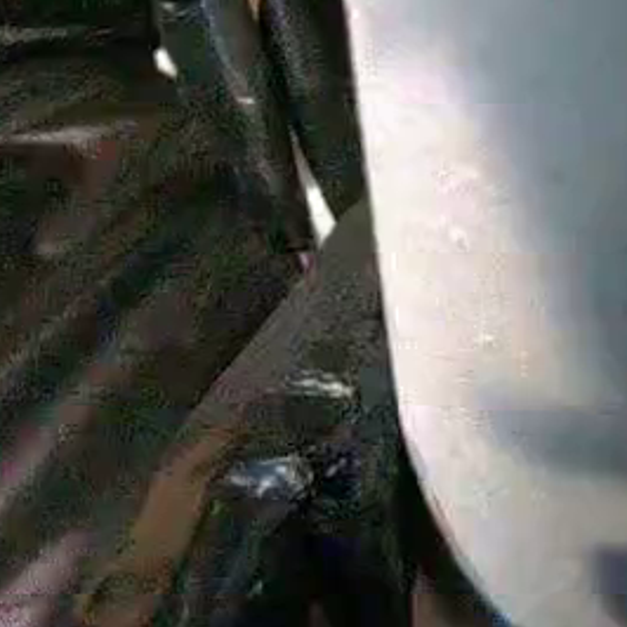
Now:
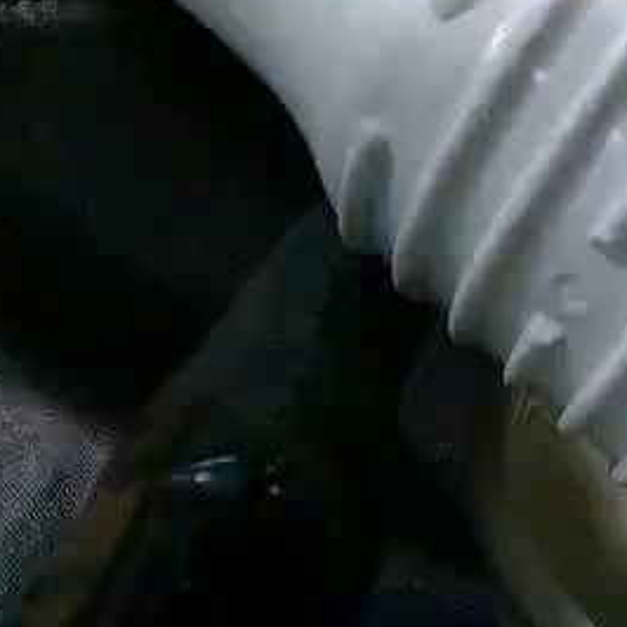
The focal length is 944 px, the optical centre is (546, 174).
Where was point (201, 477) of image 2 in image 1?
on the gripper
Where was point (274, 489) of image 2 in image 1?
on the gripper
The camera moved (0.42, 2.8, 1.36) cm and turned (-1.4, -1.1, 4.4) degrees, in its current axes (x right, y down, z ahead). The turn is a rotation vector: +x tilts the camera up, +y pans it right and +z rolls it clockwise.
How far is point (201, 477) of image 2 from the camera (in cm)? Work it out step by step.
Match in image 1: it moves with the camera, so can't triangulate
Estimated depth: about 6.3 cm
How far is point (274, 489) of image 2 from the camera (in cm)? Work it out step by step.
Match in image 1: it moves with the camera, so can't triangulate
Estimated depth: about 6.4 cm
